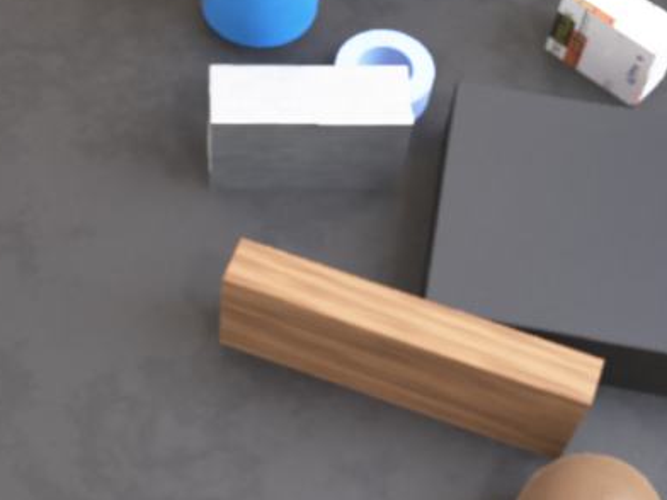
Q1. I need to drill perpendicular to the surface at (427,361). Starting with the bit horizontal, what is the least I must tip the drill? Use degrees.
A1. 0 deg

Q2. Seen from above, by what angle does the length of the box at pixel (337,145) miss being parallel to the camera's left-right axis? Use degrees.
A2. 3 deg

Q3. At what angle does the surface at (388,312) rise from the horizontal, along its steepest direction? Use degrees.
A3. 0 deg

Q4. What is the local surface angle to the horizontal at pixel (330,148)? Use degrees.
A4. 90 deg

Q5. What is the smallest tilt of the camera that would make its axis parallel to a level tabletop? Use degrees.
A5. 57 deg

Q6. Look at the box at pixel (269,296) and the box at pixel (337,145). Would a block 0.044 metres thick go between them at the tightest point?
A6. yes

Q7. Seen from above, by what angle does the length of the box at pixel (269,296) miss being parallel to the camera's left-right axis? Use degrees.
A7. 19 deg

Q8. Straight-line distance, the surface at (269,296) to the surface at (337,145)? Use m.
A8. 0.112 metres

